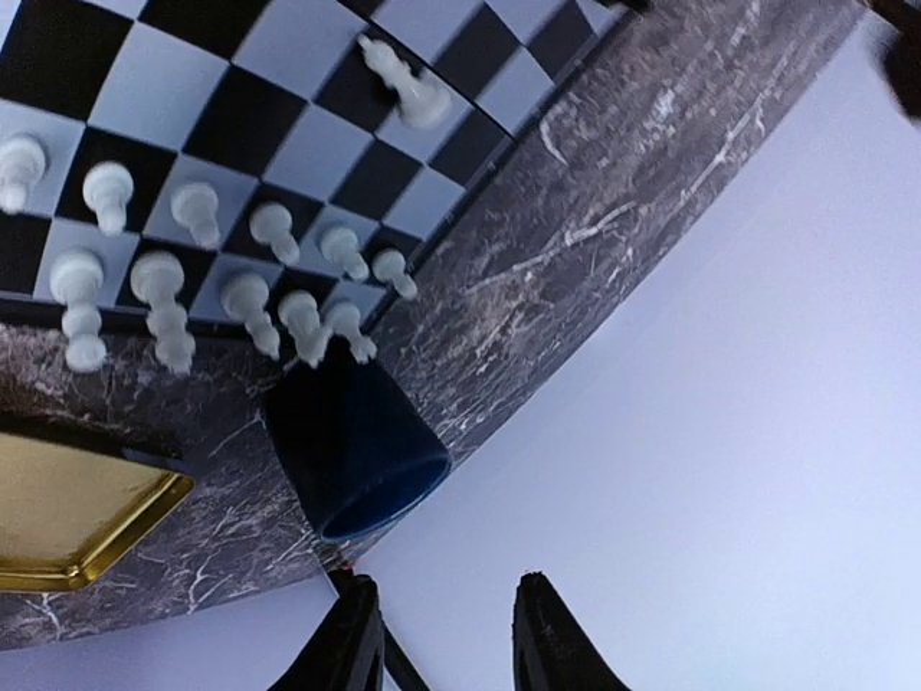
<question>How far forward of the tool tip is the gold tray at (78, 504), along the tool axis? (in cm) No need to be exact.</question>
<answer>10 cm</answer>
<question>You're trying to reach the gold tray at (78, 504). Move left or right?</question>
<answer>left</answer>
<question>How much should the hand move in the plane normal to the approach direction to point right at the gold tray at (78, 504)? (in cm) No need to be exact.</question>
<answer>left: 22 cm and down: 10 cm</answer>
